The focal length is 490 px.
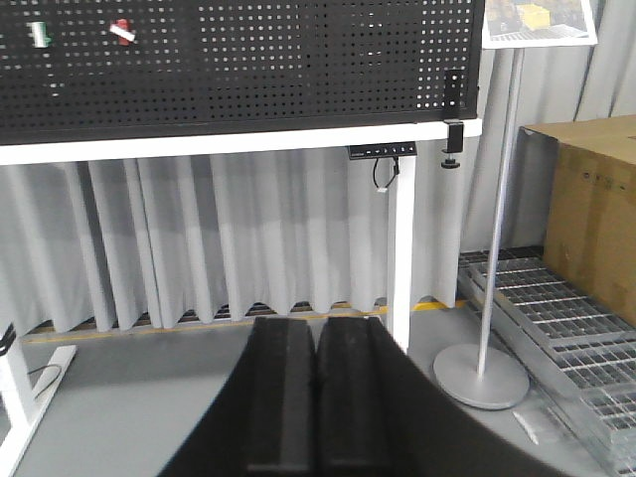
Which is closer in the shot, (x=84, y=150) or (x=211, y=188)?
(x=84, y=150)

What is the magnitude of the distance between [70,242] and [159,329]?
0.43m

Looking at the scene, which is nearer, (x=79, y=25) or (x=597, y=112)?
(x=79, y=25)

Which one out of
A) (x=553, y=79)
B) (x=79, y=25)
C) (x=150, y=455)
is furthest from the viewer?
(x=553, y=79)

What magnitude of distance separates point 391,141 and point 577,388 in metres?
0.85

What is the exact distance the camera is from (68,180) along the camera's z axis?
155.5 centimetres

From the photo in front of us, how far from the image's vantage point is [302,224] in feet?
5.66

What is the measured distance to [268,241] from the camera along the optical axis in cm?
171.3

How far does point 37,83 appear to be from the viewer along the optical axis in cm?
81.3

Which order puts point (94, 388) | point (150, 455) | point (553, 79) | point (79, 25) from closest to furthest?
1. point (79, 25)
2. point (150, 455)
3. point (94, 388)
4. point (553, 79)

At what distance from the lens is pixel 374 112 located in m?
0.91

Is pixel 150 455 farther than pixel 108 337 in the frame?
No

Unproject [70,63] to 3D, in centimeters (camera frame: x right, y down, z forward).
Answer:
(-40.4, -26.2, 80.8)

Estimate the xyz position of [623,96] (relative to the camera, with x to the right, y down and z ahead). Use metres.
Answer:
(1.133, -0.467, 1.822)

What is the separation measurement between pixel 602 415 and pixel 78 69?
4.464 ft

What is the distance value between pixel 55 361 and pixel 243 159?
91.0cm

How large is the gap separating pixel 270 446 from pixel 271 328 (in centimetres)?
3.8

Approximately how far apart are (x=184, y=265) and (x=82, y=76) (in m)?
1.01

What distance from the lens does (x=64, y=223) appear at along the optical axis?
64.30 inches

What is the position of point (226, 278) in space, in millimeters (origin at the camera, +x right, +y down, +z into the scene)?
(-322, 198, 1736)

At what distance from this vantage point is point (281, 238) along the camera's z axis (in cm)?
170.9

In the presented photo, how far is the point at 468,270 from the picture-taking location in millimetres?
1831

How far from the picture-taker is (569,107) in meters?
1.82
